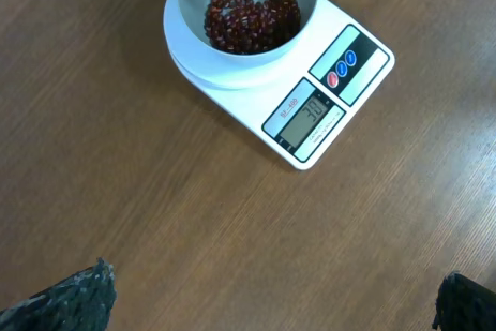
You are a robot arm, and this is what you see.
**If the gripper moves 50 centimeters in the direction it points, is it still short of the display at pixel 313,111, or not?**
no

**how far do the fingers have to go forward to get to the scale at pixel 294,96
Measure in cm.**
Still 26.7 centimeters.

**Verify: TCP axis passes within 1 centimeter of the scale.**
no

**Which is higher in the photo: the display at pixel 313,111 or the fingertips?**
The display at pixel 313,111 is higher in the photo.

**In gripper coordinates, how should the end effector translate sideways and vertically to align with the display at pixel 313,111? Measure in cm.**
The gripper should go 3.2 centimeters to the right and 3.0 centimeters down.

